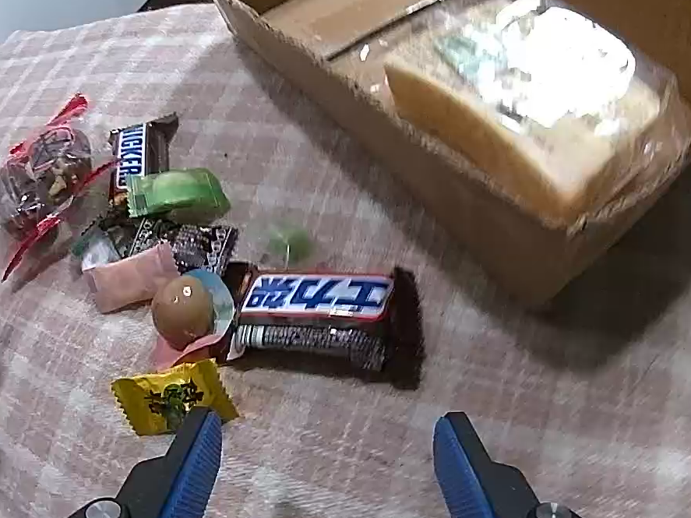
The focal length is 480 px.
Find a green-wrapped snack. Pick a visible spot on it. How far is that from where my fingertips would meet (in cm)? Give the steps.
Where the fingertips would meet: at (327, 430), depth ≈ 12.9 cm
Green-wrapped snack: at (192, 198), depth ≈ 20.9 cm
Ahead = object depth − fingertip depth = 20.9 − 12.9 = 8.0 cm
Right of the fingertips ≈ -6.0 cm
Down from the fingertips ≈ -8.2 cm
Straight-line distance = √(ahead² + right² + down²) = √(8.0² + (-6.0)² + (-8.2)²) = 12.9 cm
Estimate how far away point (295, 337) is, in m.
0.169
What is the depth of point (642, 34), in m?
0.182
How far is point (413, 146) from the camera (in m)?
0.142
